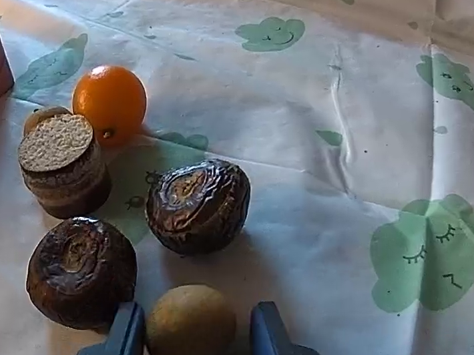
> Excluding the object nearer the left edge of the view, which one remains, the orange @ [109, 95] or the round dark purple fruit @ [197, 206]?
The round dark purple fruit.
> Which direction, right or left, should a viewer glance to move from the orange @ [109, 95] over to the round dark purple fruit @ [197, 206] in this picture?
Right.
